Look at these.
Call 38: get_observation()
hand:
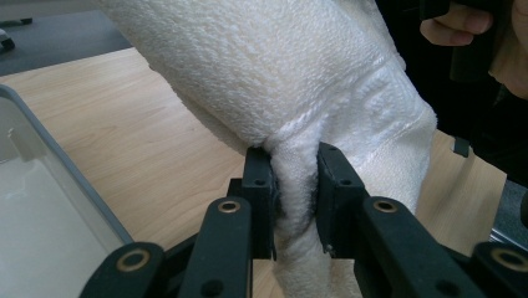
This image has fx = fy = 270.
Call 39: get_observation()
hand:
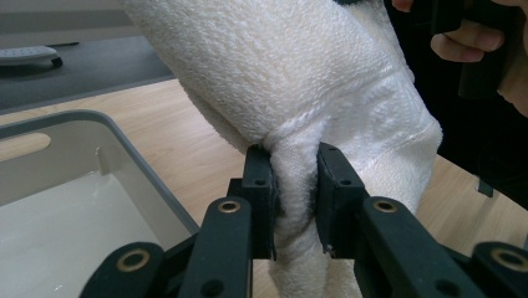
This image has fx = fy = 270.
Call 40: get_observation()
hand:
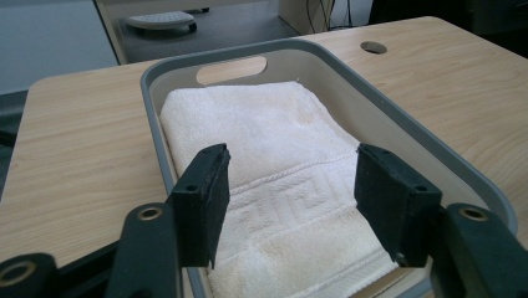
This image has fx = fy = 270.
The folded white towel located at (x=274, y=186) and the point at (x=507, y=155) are 30.7 centimeters apart.
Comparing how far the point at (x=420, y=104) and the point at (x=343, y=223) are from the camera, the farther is the point at (x=420, y=104).
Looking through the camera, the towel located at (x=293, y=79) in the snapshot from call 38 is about 9.2 centimeters away.
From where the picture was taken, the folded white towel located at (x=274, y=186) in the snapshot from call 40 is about 19.9 centimeters away.
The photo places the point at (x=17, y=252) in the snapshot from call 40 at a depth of 22.1 centimeters.
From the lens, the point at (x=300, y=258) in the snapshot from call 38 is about 9.1 centimeters away.
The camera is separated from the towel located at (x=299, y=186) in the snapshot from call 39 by 8.9 centimeters.
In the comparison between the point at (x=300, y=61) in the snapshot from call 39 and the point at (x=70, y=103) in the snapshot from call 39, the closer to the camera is the point at (x=300, y=61) in the snapshot from call 39.
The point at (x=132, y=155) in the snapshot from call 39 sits 25.6 centimeters from the camera.
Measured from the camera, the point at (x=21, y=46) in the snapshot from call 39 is 109.3 centimeters away.
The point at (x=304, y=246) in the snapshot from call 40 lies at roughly 17.3 centimeters from the camera.
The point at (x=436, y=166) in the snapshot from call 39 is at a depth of 45.8 centimeters.
